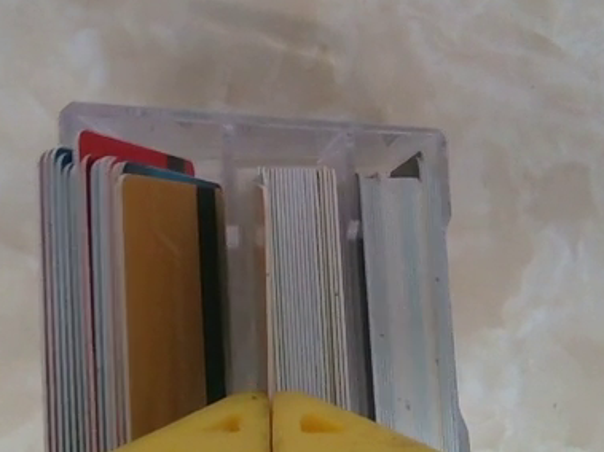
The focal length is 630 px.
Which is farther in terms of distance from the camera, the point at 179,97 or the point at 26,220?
the point at 179,97

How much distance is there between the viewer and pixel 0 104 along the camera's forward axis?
16.2cm

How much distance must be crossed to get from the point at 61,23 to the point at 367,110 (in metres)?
0.10

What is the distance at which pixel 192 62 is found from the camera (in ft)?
0.61

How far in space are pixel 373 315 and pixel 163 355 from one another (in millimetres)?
46

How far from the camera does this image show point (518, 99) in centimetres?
24.3

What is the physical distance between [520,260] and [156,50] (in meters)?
0.15

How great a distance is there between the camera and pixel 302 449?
0.07 meters

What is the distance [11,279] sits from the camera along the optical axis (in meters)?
0.16

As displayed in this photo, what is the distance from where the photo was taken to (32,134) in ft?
0.54

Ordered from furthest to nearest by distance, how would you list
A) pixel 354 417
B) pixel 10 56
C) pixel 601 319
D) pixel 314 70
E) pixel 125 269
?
pixel 601 319
pixel 314 70
pixel 10 56
pixel 125 269
pixel 354 417

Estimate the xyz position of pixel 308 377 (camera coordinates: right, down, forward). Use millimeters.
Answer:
(1, 29, 123)

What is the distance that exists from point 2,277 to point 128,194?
2.77 inches

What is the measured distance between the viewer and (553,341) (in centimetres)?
24.4

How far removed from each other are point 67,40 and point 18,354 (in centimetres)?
8.7

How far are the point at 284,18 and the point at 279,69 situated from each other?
1.8 centimetres

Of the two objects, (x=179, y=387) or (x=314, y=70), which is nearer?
(x=179, y=387)

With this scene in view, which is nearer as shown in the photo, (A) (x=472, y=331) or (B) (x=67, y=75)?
(B) (x=67, y=75)

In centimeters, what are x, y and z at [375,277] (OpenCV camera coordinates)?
(1.6, 1.1, 13.8)

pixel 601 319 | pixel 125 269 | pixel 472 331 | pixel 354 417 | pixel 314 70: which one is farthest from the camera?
pixel 601 319

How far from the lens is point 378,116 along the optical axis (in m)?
0.21

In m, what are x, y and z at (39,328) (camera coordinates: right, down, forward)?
(-0.070, 0.027, 0.165)

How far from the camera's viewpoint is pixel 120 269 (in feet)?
0.36
